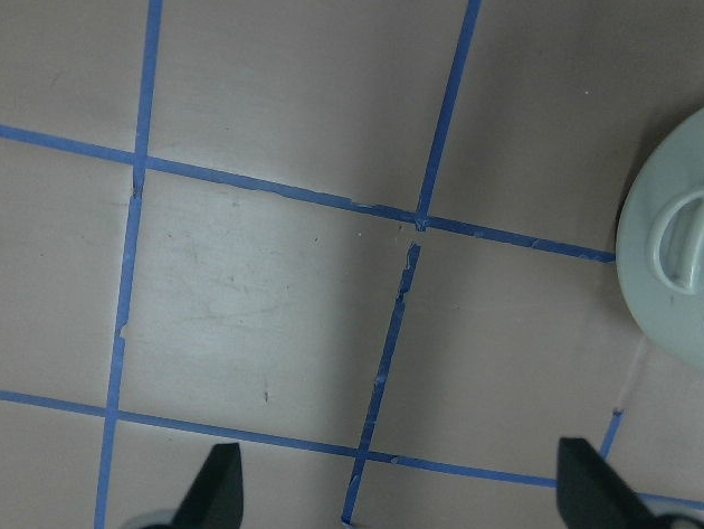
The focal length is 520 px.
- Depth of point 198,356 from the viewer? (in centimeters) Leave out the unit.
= 47.0
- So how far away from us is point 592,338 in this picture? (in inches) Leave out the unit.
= 19.0
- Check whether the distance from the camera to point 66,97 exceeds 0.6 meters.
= No.
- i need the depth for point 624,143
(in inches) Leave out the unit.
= 17.2
